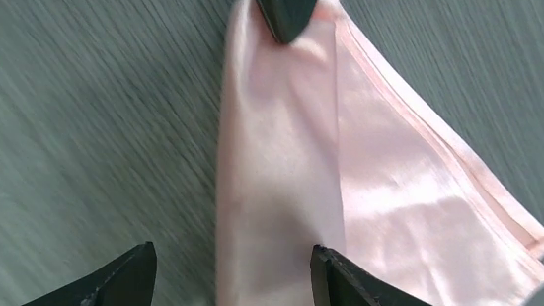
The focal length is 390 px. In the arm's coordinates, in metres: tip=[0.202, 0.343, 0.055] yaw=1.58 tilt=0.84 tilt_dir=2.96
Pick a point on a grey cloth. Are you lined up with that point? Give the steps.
Grey cloth: pixel (72, 86)
Spot straight below the gripper: (223, 249)
Offset right in the picture ≈ -0.063 m
Offset up in the picture ≈ 0.068 m
Picture right, in the arm's axes = (cos(yaw), sin(yaw)) = (cos(1.58), sin(1.58)) = (-0.009, 1.000)
Picture up, in the arm's axes = (-sin(yaw), cos(yaw)) = (-1.000, -0.009)
Move = offset right × picture right + offset up × picture up = -0.063 × (-0.009, 1.000) + 0.068 × (-1.000, -0.009) = (-0.067, -0.064) m
Goal = tip + move = (0.202, 0.343) + (-0.067, -0.064) = (0.135, 0.279) m
Length of the move = √((-0.067)² + (-0.064)²) = 0.093 m
Lined up (within 0.02 m)? 0.093 ≥ 0.02, so no
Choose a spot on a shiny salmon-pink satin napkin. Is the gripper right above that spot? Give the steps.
Shiny salmon-pink satin napkin: pixel (337, 158)
Spot straight below the gripper: (223, 249)
Offset right in the picture ≈ 0.055 m
Offset up in the picture ≈ 0.041 m
Picture right, in the arm's axes = (cos(yaw), sin(yaw)) = (cos(1.58), sin(1.58)) = (-0.009, 1.000)
Picture up, in the arm's axes = (-sin(yaw), cos(yaw)) = (-1.000, -0.009)
Move = offset right × picture right + offset up × picture up = 0.055 × (-0.009, 1.000) + 0.041 × (-1.000, -0.009) = (-0.041, 0.055) m
Goal = tip + move = (0.202, 0.343) + (-0.041, 0.055) = (0.161, 0.398) m
Length of the move = √((-0.041)² + 0.055²) = 0.069 m
Lined up (within 0.02 m)? 0.069 ≥ 0.02, so no
